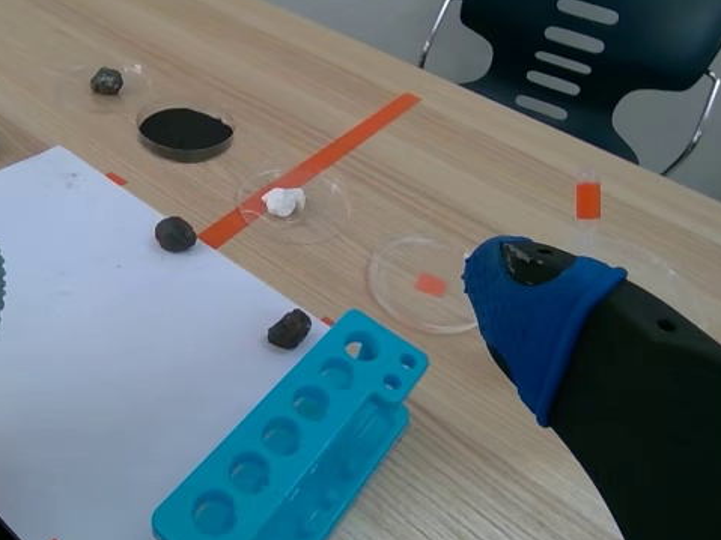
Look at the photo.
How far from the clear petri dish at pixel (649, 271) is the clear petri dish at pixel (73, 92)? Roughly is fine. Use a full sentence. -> The actual distance between the clear petri dish at pixel (73, 92) and the clear petri dish at pixel (649, 271) is close to 54 centimeters.
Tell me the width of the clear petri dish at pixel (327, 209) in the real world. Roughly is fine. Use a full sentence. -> Measured across, the clear petri dish at pixel (327, 209) comes to 9 centimeters.
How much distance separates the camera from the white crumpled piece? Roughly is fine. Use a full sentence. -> Relative to the camera, the white crumpled piece sits at a depth of 47 centimeters.
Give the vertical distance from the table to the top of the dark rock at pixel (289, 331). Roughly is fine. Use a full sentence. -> The top of the dark rock at pixel (289, 331) is 2 centimeters above the table.
